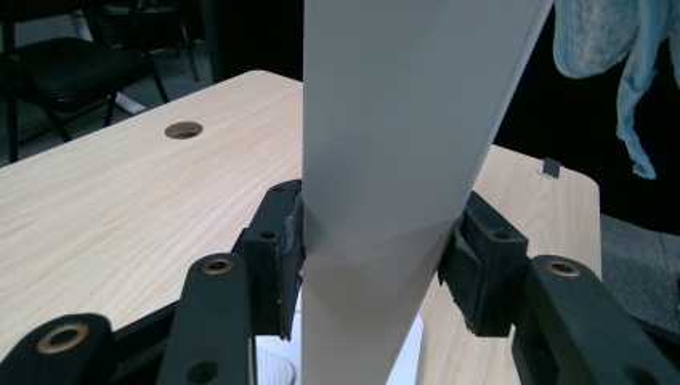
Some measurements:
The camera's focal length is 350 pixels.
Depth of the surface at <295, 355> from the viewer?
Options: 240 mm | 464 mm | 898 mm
240 mm
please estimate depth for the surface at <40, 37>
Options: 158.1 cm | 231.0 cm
158.1 cm
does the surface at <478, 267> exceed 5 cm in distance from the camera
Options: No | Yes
Yes
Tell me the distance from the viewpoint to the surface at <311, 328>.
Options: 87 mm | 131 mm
131 mm
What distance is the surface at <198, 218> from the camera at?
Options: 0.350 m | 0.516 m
0.350 m
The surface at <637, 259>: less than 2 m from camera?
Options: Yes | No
Yes
